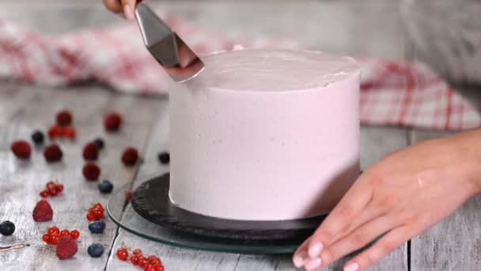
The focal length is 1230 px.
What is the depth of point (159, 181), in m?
1.279
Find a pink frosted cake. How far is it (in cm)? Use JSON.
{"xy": [266, 135], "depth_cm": 112.4}
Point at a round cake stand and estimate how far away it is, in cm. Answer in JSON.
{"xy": [186, 237], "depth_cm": 114.5}
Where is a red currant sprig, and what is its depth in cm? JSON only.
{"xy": [58, 235], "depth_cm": 119.1}
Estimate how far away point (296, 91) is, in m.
1.120
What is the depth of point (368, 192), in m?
1.077
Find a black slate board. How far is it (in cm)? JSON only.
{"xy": [213, 226], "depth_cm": 113.5}
